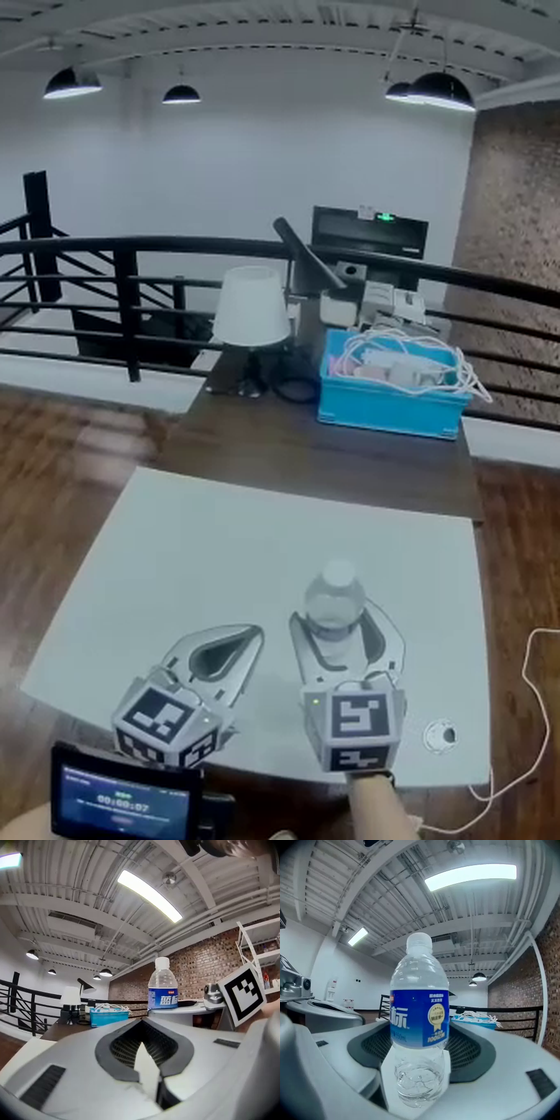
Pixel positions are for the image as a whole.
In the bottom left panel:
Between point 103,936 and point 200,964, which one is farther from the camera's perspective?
point 103,936

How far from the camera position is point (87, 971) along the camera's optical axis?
463.9 centimetres

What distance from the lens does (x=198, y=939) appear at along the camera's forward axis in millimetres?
1689

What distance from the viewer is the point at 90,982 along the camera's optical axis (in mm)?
4647

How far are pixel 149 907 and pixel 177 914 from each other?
0.750 m

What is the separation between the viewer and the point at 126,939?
259.8 cm

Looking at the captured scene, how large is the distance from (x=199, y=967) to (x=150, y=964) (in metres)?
1.644

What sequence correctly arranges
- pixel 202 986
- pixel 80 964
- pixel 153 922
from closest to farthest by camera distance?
pixel 202 986 < pixel 153 922 < pixel 80 964

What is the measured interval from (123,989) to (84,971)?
9.227 ft

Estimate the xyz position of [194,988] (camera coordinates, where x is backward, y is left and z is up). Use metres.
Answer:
(-1.695, -1.232, -0.194)

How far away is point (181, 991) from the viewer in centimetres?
192.2

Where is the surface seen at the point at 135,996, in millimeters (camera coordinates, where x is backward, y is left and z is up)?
(-3286, 162, -653)

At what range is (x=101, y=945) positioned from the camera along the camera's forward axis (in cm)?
285.9

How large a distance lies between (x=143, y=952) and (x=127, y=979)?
1.676 metres

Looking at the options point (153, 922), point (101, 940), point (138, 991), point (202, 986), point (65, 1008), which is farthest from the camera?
point (138, 991)

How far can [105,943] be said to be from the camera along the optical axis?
252.8 cm

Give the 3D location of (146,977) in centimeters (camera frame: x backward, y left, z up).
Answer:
(-299.4, -25.0, 11.0)

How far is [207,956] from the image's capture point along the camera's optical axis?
1.522 meters

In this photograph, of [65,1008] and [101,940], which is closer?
[65,1008]

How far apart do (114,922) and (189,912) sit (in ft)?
5.931

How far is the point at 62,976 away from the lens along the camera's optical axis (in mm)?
3758

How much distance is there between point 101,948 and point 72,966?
2.763m
